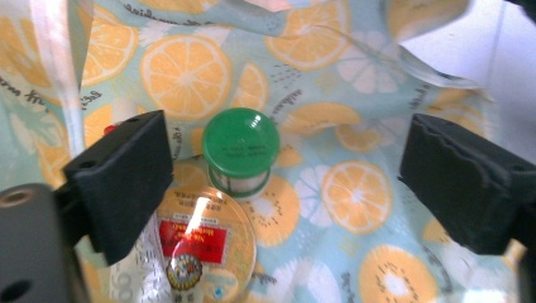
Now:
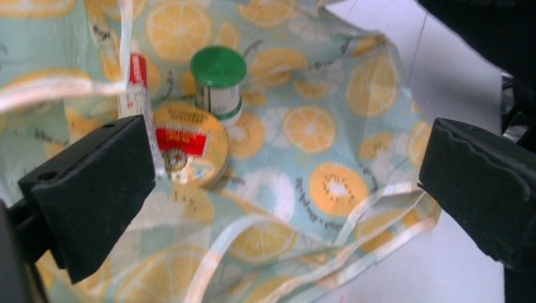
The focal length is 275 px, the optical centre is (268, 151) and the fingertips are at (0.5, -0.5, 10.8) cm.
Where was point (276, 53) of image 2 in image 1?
[319, 109]
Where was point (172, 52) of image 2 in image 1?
[178, 106]
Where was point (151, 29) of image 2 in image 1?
[148, 77]
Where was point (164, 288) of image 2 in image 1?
out of view
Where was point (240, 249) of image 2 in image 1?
out of view
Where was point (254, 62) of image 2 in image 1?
[289, 119]
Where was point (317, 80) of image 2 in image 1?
[367, 125]
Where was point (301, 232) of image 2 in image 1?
out of view
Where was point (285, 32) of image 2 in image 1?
[332, 78]
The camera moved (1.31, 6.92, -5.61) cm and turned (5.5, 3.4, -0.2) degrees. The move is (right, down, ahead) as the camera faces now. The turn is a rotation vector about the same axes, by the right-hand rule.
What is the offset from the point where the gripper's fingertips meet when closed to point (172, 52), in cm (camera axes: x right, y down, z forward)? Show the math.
Same point in image 1: (178, 106)
Lens distortion: small
Corrected for the turn = (178, 106) rotated by (-5.5, -3.4, 0.2) degrees = (161, 132)
Shift in y = 132 - 52 = 80 px
Pixels from centre = 132 - 151 = -19 px
Depth = (focal length × move down - pixels from centre × move ahead) / shift = (275 × 6.92 - (-19) × (-5.61)) / 80 = (1903 - 106.59) / 80 = 1796.41 / 80 = 22.5 cm
Right of the camera = (x - centre x) × depth / focal length = (172 - 268) × 22.5 / 275 = -7.9 cm
Down from the camera = (y - centre y) × depth / focal length = (52 - 151) × 22.5 / 275 = -8.1 cm
Offset = (right, down, depth) - fingertips = (-7.9, -8.1, 22.5) - (0.5, -0.5, 10.8) = (-8.4, -7.6, 11.7) cm
Between the fingers? no
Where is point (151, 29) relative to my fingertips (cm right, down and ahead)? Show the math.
Same point in image 1: (148, 77)
Lens distortion: small
Corrected for the turn = (148, 77) rotated by (-5.5, -3.4, 0.2) degrees = (131, 103)
Shift in y = 103 - 29 = 74 px
Pixels from centre = 103 - 151 = -48 px
Depth = (focal length × move down - pixels from centre × move ahead) / shift = (275 × 6.92 - (-48) × (-5.61)) / 74 = (1903 - 269.28) / 74 = 1633.72 / 74 = 22.1 cm
Right of the camera = (x - centre x) × depth / focal length = (151 - 268) × 22.1 / 275 = -9.4 cm
Down from the camera = (y - centre y) × depth / focal length = (29 - 151) × 22.1 / 275 = -9.8 cm
Offset = (right, down, depth) - fingertips = (-9.4, -9.8, 22.1) - (0.5, -0.5, 10.8) = (-9.9, -9.3, 11.3) cm
Between the fingers? no
